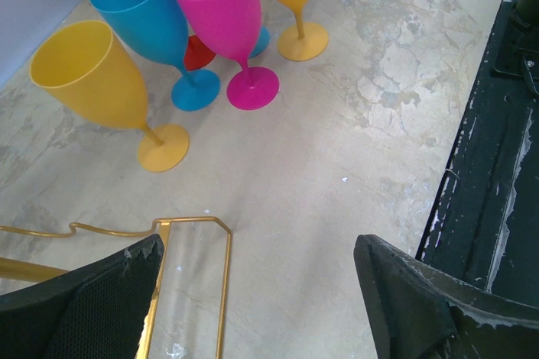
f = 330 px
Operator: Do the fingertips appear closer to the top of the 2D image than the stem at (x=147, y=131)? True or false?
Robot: false
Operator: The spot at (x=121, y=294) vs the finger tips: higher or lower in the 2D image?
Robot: lower
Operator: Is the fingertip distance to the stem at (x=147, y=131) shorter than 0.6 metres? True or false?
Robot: true
